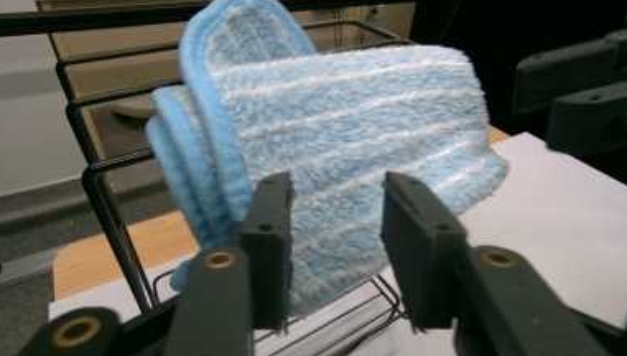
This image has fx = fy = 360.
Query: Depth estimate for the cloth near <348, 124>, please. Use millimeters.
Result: The cloth near <348, 124> appears at a camera distance of 148 mm.
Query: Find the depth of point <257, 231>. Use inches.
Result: From where the picture was taken, point <257, 231> is about 2.9 in away.
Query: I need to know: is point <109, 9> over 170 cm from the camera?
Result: no
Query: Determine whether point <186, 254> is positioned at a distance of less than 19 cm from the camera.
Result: no
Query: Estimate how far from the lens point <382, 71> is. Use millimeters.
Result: Point <382, 71> lies at roughly 157 mm from the camera.
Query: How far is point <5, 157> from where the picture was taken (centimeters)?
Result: Seen from the camera, point <5, 157> lies at a depth of 111.1 cm.
